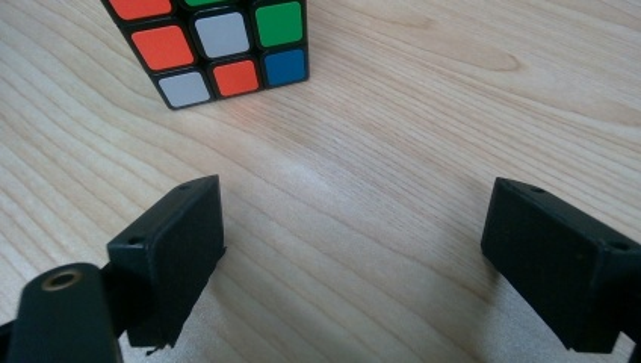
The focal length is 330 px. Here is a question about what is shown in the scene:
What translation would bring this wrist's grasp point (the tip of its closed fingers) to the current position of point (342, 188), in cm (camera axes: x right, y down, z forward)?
(-0.1, -0.4, -0.3)

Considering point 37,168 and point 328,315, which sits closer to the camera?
point 328,315

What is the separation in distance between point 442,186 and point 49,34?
0.589 feet

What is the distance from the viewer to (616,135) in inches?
4.70

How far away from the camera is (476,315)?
0.091 m

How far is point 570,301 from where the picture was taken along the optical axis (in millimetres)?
64

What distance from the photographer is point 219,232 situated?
0.299ft

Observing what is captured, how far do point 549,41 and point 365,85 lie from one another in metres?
0.086

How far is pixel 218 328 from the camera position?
0.294 feet

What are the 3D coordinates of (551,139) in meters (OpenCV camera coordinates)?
(0.084, -0.015, 0.119)

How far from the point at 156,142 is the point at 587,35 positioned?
0.611ft

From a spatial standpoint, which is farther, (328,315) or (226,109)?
(226,109)

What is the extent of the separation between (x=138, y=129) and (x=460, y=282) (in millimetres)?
122

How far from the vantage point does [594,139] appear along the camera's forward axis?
11.8 centimetres

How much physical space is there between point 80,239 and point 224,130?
57mm

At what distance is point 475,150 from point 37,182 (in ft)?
0.500

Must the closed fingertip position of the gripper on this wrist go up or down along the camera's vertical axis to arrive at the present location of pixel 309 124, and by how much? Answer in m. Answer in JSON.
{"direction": "up", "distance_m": 0.027}

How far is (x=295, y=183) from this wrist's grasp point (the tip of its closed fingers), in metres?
0.018

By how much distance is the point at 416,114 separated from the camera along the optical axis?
12.4cm

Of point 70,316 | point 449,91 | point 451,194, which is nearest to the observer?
point 70,316

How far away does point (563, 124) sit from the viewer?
0.122 meters

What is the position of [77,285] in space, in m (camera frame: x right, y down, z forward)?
(-0.036, 0.016, 0.049)

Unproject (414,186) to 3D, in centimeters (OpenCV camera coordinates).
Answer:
(3.2, 0.2, 11.0)

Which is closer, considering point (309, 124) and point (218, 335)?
point (218, 335)

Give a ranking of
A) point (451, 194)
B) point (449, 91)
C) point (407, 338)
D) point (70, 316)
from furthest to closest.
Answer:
point (449, 91) → point (451, 194) → point (407, 338) → point (70, 316)

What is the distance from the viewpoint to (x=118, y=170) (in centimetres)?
11.3

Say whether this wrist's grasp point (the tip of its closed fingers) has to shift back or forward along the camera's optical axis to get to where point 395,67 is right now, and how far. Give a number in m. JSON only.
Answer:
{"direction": "forward", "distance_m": 0.023}
